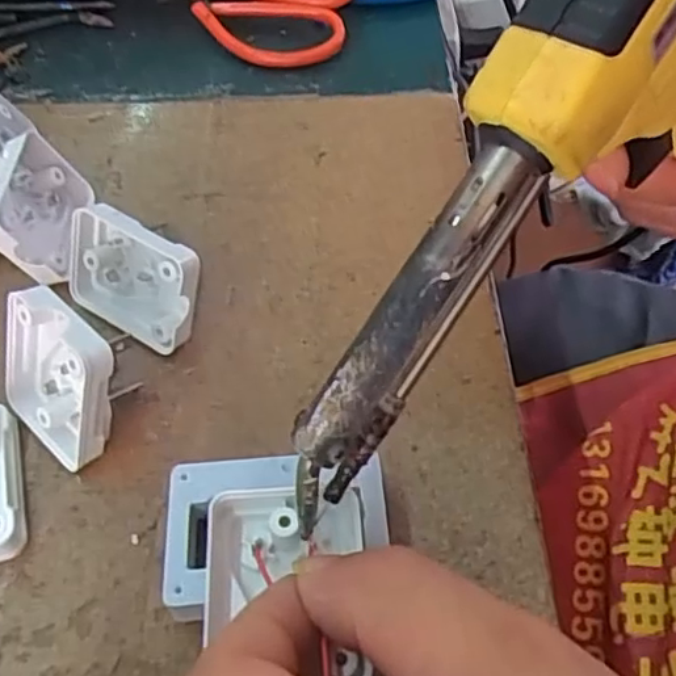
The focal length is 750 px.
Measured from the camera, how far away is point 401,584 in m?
0.16

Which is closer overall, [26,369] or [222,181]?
[26,369]

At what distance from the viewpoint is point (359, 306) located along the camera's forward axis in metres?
0.27

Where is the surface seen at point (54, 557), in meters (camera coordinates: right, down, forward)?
(-0.082, 0.063, 0.224)

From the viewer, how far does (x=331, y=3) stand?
364 mm

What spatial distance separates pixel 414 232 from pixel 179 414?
114mm

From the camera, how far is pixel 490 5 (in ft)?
1.58

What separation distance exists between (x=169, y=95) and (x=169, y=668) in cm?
24.4

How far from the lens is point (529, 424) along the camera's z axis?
385 mm

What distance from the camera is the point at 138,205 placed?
300 millimetres

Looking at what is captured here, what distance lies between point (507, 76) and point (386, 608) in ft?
0.38

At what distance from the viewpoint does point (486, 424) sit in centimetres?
24.6

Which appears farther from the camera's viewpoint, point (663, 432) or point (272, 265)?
point (663, 432)

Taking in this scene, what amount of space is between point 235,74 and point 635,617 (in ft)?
0.96

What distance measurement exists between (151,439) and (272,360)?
47 millimetres

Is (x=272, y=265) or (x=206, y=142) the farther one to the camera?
(x=206, y=142)

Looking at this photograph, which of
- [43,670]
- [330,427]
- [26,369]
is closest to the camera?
[330,427]

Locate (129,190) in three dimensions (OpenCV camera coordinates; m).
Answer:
(-0.085, -0.060, 0.304)

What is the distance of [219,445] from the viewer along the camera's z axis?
0.24m

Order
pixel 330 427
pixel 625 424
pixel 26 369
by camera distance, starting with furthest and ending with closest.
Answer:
pixel 625 424 → pixel 26 369 → pixel 330 427

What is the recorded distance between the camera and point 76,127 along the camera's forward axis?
32.7cm

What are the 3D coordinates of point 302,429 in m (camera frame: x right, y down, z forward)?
(-0.008, 0.021, 0.176)

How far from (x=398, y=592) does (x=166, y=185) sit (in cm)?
20.7
